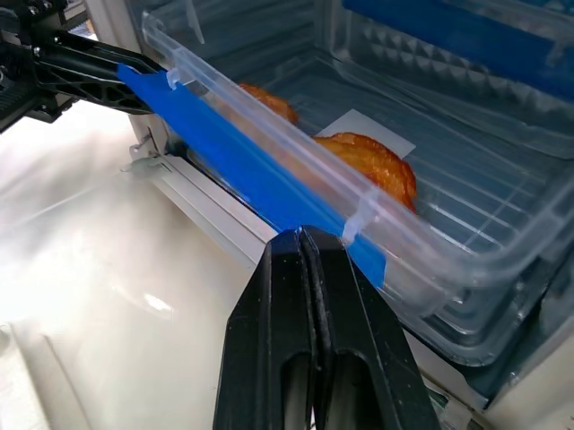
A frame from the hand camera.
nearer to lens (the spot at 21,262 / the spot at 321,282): The spot at 321,282
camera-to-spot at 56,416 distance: 17.0 centimeters
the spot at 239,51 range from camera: 25.8 centimeters
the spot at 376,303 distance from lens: 6.7 centimeters
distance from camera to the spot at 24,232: 26.0 centimeters
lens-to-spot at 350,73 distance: 30.9 centimeters
